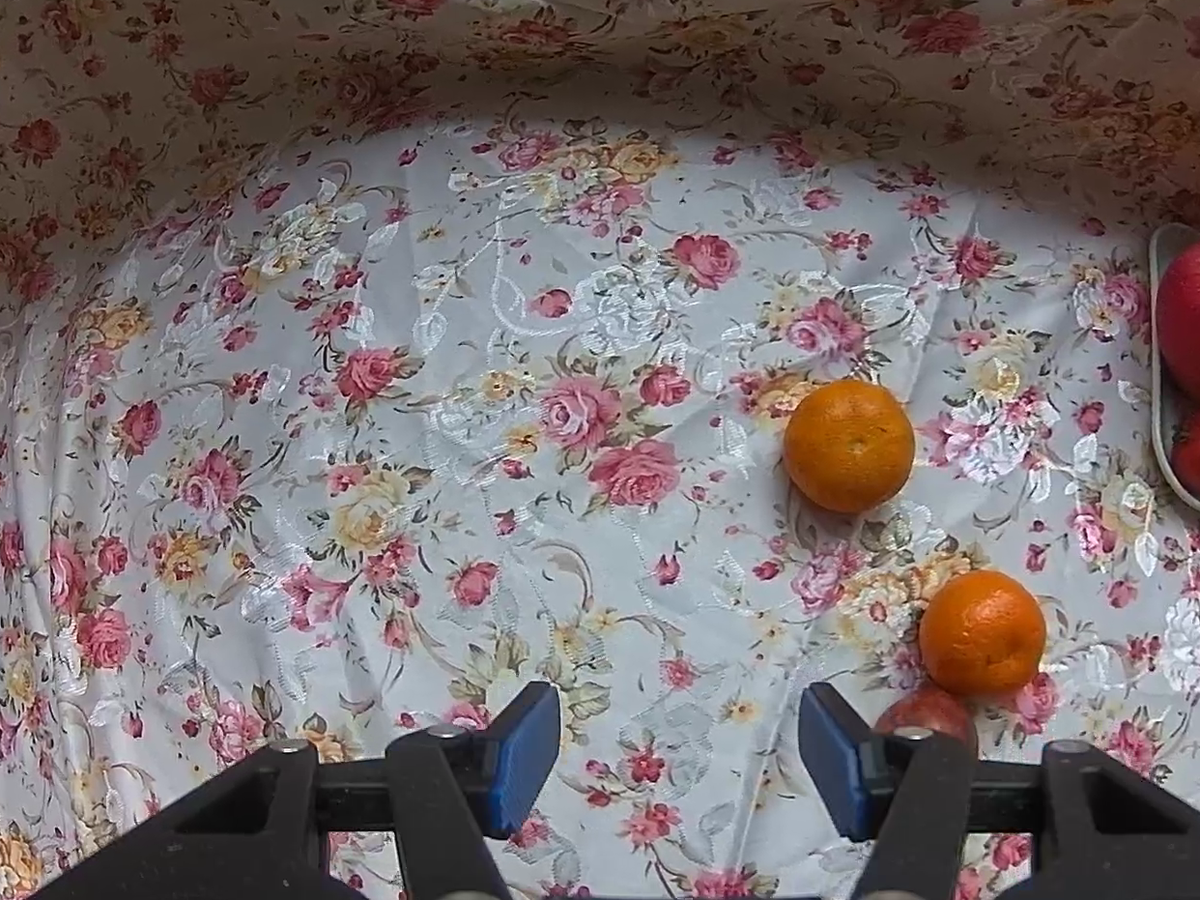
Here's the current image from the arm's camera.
Is a finger opening of 60 mm wide enough for the mandarin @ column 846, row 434?
[A] Yes
[B] No
A
If the robot picked up the plate @ column 1168, row 404, would it need to carry it left or right to reach the floral cloth @ column 379, row 286?
[A] left
[B] right
A
Picture-wise, is the floral cloth @ column 379, row 286 up or down from the mandarin?
[A] down
[B] up
B
Which way must the plate @ column 1168, row 404 move to reach the mandarin, left or right?
[A] right
[B] left
B
